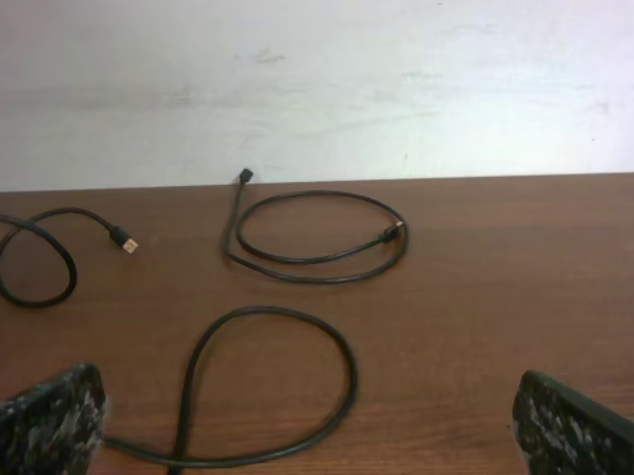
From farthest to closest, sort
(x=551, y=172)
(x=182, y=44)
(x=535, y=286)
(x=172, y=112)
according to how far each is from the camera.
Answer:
(x=551, y=172) > (x=172, y=112) > (x=182, y=44) > (x=535, y=286)

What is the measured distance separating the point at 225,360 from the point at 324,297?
0.11 metres

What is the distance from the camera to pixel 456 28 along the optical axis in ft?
1.73

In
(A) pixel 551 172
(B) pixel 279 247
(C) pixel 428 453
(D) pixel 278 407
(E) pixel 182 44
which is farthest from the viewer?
(A) pixel 551 172

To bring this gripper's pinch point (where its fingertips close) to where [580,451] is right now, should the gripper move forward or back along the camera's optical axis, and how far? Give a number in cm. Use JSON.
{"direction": "back", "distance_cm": 2.0}

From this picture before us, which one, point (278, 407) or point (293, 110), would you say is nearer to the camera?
point (278, 407)

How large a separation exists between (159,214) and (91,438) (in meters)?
0.49

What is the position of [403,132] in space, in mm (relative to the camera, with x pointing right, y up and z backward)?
(120, 145, -592)

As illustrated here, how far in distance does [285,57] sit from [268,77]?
0.03 metres

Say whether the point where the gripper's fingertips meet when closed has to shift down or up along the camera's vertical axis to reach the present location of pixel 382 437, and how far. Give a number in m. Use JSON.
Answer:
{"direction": "down", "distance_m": 0.093}

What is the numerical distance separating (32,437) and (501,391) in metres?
0.30

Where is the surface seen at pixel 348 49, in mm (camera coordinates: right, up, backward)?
(39, 237, -540)

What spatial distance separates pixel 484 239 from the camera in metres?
0.47

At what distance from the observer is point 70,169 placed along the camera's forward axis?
2.009 feet

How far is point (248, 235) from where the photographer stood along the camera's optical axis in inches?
19.50

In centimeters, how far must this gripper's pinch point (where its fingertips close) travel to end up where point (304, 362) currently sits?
23.9

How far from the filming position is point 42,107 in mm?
569

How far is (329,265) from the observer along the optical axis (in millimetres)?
439

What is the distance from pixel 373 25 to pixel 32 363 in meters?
0.50

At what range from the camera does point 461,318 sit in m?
0.36

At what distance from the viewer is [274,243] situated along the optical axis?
0.48 meters

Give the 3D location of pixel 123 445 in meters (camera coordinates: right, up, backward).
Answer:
(-0.121, -0.130, -0.266)

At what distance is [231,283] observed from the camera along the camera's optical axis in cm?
41.6

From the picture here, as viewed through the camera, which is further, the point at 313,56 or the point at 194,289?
the point at 313,56

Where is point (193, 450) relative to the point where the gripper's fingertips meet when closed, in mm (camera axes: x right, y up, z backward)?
(-76, -99, -170)

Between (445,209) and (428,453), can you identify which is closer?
(428,453)

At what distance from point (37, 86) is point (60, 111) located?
3.8 cm
